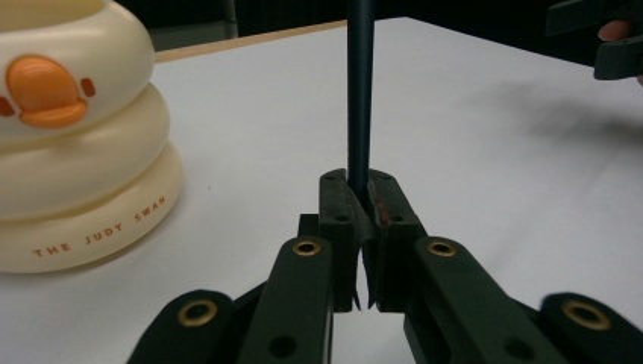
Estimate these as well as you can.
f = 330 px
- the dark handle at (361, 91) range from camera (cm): 8.3
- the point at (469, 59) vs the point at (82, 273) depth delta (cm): 28.9
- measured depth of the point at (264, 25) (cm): 210.7
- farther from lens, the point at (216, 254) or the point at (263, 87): point at (263, 87)
